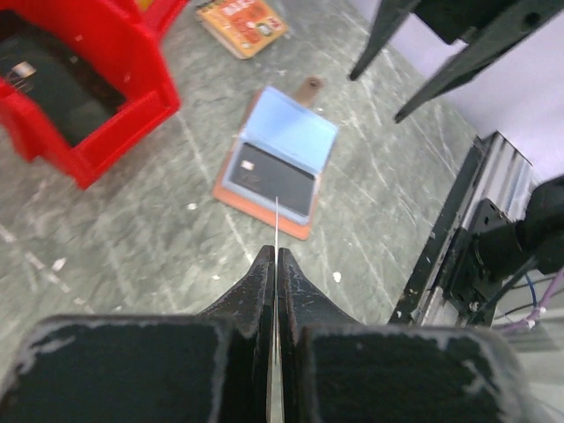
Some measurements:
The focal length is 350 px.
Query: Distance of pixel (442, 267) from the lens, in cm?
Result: around 43.0 cm
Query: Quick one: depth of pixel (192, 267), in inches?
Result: around 11.5 in
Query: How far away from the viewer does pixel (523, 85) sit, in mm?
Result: around 560 mm
